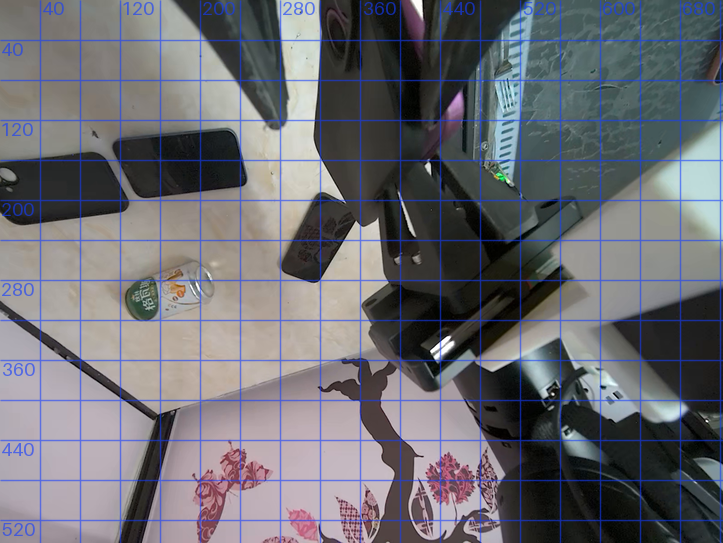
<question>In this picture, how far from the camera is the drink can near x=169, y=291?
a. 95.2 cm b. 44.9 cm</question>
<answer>b</answer>
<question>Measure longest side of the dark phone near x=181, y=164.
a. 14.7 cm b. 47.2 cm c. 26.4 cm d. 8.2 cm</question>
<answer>a</answer>
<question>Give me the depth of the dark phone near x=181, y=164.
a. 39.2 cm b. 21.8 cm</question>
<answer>a</answer>
